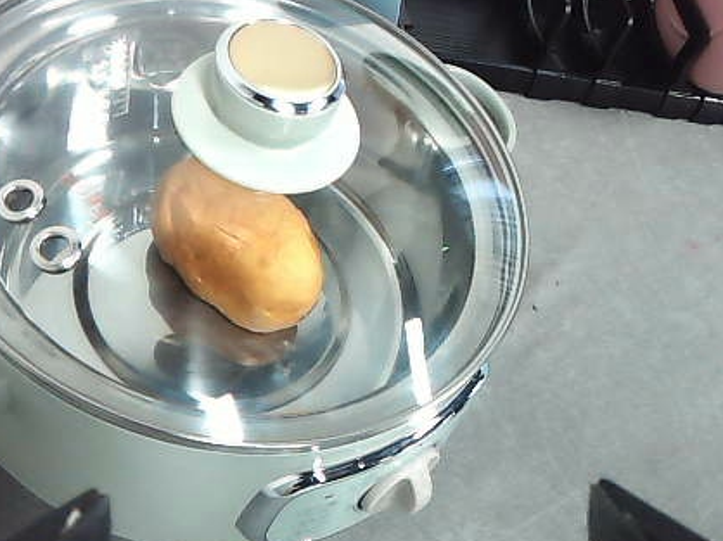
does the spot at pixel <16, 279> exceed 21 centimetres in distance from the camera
Yes
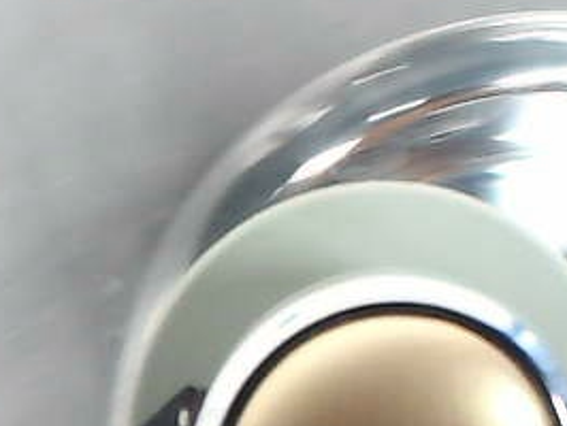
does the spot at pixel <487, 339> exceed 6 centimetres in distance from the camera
Yes
